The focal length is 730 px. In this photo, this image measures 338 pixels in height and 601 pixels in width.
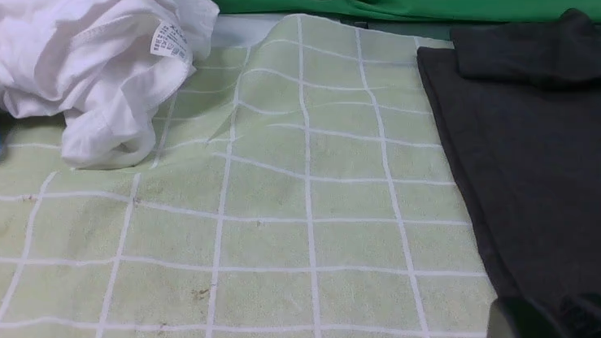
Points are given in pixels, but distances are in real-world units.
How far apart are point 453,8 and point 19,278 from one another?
16.56 inches

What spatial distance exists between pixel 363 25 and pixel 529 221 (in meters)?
0.275

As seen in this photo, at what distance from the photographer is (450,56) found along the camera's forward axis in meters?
0.550

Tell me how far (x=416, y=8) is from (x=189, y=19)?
21.0 centimetres

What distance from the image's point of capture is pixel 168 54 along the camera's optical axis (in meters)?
0.443

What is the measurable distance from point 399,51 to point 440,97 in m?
0.077

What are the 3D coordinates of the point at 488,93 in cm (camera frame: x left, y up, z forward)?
(-12.8, 5.2, 50.7)

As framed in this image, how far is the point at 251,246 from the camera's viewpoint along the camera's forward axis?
0.369 m

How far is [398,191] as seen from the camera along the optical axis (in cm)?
41.3

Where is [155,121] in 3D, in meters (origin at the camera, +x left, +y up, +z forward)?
(0.093, 0.031, 0.469)

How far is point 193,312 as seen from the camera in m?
0.330

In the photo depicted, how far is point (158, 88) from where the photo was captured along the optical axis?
0.446 meters

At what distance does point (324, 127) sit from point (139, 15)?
0.437 ft

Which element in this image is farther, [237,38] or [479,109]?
[237,38]

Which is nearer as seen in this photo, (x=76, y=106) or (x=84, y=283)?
(x=84, y=283)

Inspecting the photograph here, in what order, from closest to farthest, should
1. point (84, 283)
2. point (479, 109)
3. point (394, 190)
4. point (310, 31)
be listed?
point (84, 283) < point (394, 190) < point (479, 109) < point (310, 31)

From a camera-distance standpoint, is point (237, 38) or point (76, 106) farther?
point (237, 38)

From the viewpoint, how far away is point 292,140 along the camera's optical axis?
0.454 metres

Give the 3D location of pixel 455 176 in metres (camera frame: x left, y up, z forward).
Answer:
(-0.088, -0.004, 0.426)

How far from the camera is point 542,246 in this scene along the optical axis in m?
0.374

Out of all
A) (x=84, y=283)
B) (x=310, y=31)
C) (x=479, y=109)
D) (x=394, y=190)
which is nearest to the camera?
(x=84, y=283)

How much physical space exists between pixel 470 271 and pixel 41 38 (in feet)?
0.885

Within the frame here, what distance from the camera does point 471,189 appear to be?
16.28 inches
